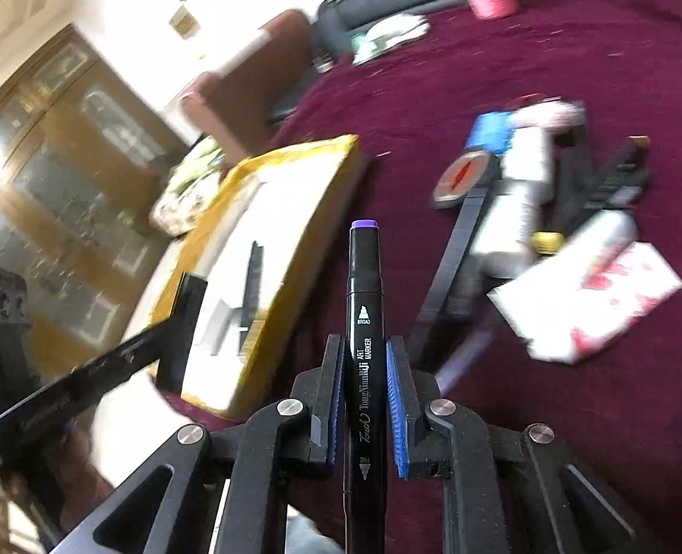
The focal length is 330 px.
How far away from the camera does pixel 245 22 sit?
64.88 inches

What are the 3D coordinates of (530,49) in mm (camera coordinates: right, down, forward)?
(252, -311, 308)

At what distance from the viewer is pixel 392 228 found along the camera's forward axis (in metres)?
0.27

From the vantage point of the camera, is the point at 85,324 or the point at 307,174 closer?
the point at 307,174

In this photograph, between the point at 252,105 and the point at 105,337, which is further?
the point at 105,337

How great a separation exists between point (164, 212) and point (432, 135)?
8.603 feet

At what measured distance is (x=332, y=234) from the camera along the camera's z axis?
293mm

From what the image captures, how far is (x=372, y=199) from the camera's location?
309 millimetres

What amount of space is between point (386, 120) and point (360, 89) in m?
0.16

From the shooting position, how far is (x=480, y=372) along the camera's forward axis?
0.567 ft

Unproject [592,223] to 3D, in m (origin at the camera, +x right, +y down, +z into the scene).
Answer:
(0.156, -0.033, 0.158)

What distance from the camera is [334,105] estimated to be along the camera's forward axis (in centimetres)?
49.6

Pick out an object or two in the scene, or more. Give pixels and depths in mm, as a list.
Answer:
- tray (335, 172): 292 mm

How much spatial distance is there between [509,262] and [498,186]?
0.06 m

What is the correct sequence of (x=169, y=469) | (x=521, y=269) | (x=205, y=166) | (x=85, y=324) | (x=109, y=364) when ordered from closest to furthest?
(x=169, y=469), (x=109, y=364), (x=521, y=269), (x=205, y=166), (x=85, y=324)

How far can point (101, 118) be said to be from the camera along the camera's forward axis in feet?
7.51

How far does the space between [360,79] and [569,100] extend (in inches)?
15.14

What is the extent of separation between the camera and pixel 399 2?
1081 mm
